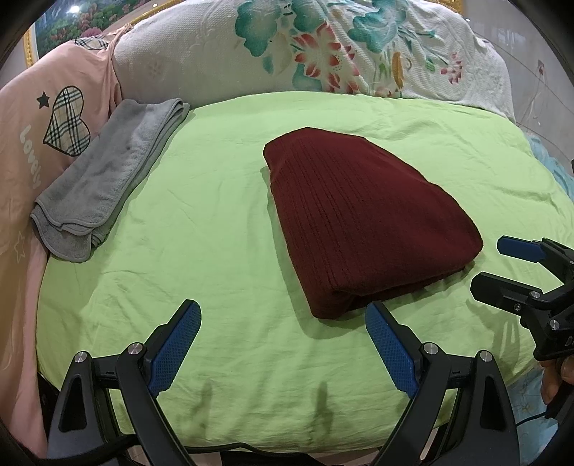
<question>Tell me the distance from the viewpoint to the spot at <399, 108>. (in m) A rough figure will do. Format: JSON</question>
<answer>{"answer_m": 0.45}</answer>
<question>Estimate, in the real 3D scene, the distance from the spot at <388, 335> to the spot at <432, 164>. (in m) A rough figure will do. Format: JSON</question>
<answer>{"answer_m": 0.39}</answer>
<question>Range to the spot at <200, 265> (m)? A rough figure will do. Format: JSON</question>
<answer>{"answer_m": 0.25}</answer>
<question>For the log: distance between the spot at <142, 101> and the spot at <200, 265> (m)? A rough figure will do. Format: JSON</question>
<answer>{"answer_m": 0.61}</answer>
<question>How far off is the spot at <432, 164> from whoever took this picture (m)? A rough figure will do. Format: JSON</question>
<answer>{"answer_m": 0.33}</answer>
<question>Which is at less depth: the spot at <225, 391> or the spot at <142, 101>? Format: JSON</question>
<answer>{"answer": "spot at <225, 391>"}</answer>
